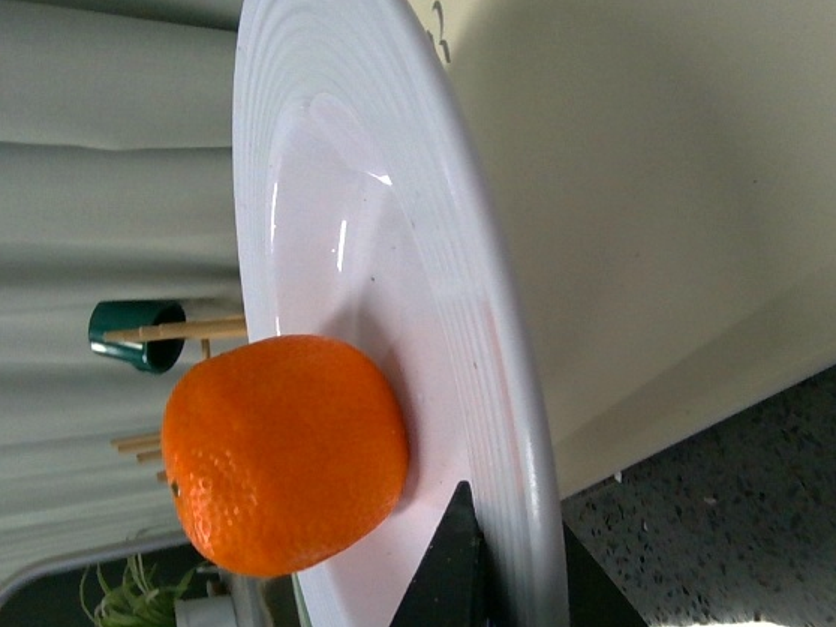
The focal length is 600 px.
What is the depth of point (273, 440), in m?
0.144
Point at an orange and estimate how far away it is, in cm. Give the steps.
Pixel: (285, 435)
Edge pixels: (171, 486), (401, 420)
Apparent size = sqrt((401 - 171)**2 + (486 - 420)**2) = 239 px
Actual size ~ 6.1 cm
Distance = focal length * actual size / apparent size = 600 * 6.1 / 239 = 15.3 cm
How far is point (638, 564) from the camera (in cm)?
17.9
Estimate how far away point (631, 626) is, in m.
0.068
